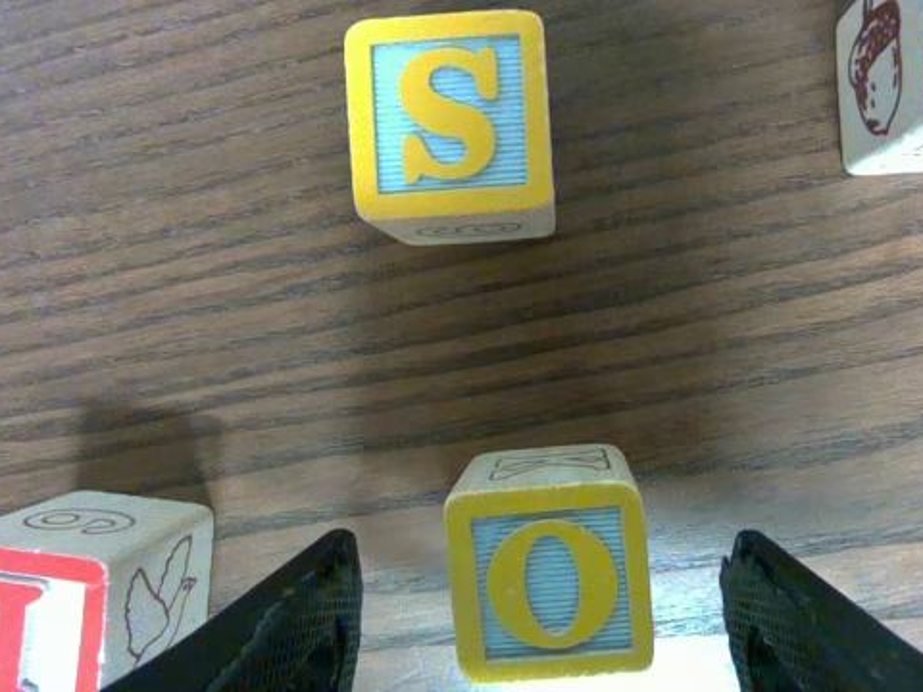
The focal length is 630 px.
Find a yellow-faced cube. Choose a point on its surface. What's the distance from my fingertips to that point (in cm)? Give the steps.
Where the fingertips would meet: at (530, 567), depth ≈ 9.5 cm
Yellow-faced cube: at (445, 70), depth ≈ 9.2 cm
Ahead = object depth - fingertip depth = 9.2 - 9.5 = -0.3 cm
Right of the fingertips ≈ -1.3 cm
Down from the fingertips ≈ -7.5 cm
Straight-line distance = √(ahead² + right² + down²) = √((-0.3)² + (-1.3)² + (-7.5)²) = 7.6 cm
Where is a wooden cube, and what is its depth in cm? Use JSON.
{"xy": [64, 587], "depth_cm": 9.6}
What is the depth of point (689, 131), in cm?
12.0
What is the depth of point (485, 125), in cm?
9.2
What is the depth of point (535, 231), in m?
0.114
